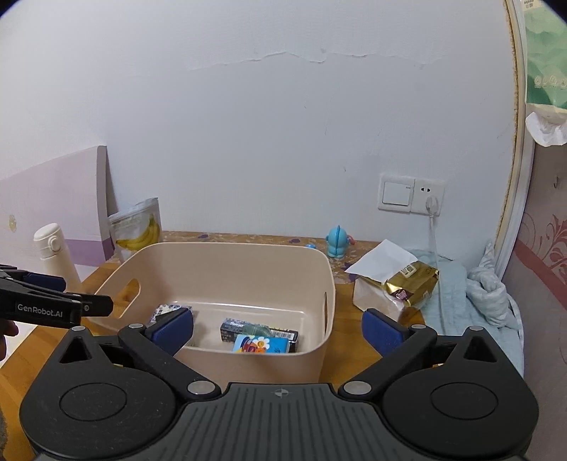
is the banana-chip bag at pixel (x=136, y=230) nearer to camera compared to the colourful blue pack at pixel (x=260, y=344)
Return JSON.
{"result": false}
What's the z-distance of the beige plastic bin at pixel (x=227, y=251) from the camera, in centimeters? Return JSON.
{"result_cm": 39.5}
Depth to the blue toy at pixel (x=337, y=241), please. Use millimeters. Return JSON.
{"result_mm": 562}
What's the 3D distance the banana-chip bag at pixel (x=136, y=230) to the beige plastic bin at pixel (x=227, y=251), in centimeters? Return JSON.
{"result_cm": 25.1}
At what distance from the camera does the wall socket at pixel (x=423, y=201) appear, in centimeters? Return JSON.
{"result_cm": 58.5}
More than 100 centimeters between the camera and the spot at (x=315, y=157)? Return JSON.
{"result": false}
